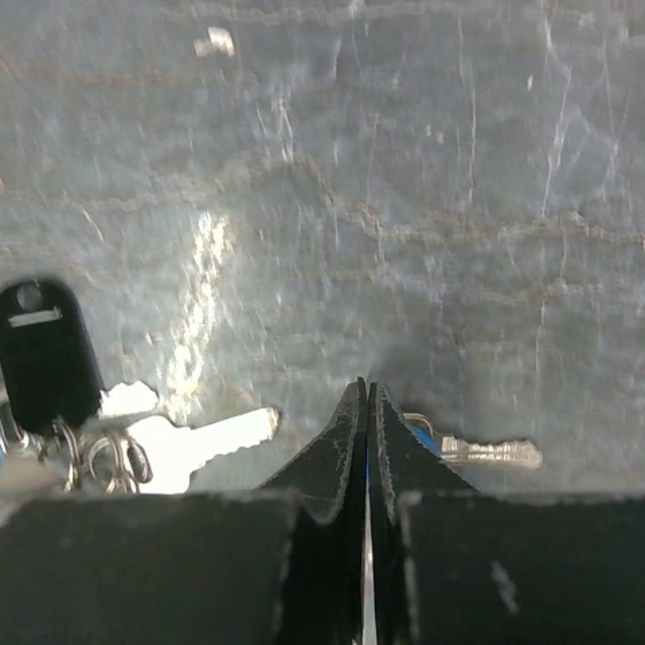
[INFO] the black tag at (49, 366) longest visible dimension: 43 millimetres
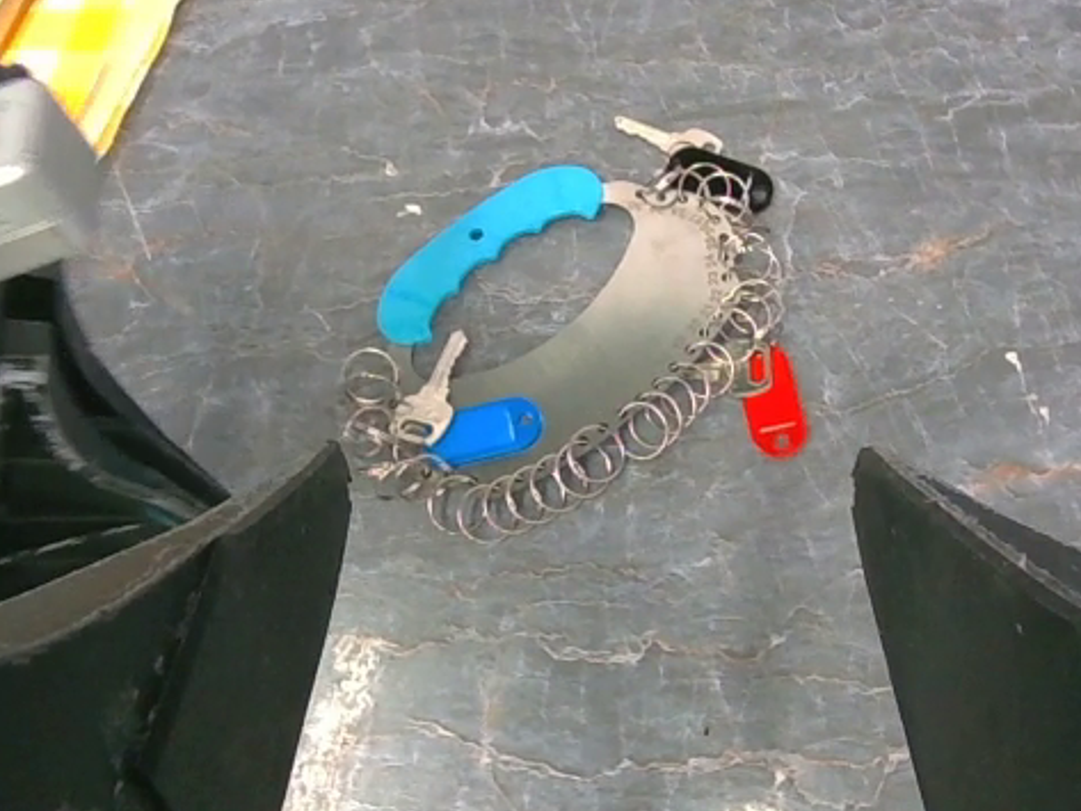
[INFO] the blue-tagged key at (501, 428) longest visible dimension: 46 millimetres
